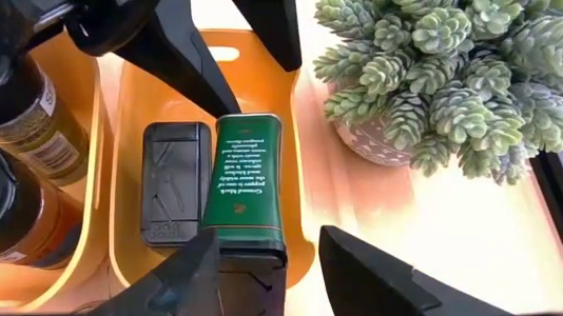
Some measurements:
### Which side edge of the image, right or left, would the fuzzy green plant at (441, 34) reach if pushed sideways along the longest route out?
left

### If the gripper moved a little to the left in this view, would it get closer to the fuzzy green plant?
no

